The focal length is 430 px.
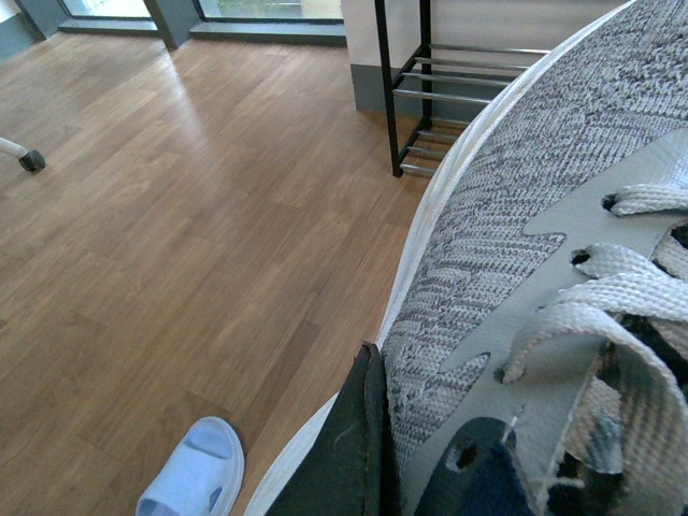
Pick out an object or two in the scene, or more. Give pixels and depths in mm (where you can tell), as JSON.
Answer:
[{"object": "grey knit sneaker", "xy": [536, 215], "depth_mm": 87}, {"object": "caster wheel", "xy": [26, 159]}]

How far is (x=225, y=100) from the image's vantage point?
1.254 m

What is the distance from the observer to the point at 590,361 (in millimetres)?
64

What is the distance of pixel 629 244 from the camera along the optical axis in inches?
2.86

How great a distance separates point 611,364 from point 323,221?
798 millimetres

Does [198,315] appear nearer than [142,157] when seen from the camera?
Yes

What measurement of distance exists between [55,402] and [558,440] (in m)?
0.829

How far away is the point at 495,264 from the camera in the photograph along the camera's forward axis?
0.274 ft

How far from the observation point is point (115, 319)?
781mm

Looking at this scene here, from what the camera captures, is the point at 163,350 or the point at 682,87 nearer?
the point at 682,87

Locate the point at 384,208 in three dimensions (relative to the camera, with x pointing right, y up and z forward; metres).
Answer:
(0.081, 0.111, 0.852)

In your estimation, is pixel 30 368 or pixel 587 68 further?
pixel 30 368

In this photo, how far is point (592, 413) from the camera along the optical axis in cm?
6.5

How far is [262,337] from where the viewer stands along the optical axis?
70.2 cm

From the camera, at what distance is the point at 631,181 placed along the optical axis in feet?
0.264

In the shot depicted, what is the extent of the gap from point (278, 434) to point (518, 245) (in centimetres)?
58.1

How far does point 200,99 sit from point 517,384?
1404 millimetres

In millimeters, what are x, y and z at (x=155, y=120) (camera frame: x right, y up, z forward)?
(-553, 422, 1255)
